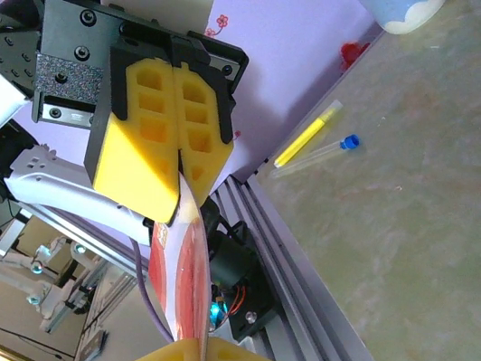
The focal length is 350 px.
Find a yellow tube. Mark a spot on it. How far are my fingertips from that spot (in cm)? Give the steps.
Where the fingertips would meet: at (200, 355), depth ≈ 9.3 cm
Yellow tube: at (315, 127), depth ≈ 54.1 cm
Ahead = object depth − fingertip depth = 54.1 − 9.3 = 44.8 cm
Right of the fingertips ≈ 18.5 cm
Down from the fingertips ≈ -17.6 cm
Total distance = √(ahead² + right² + down²) = √(44.8² + 18.5² + (-17.6)²) = 51.6 cm
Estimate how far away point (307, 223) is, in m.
0.432
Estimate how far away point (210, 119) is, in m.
0.140
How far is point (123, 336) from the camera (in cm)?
70.7
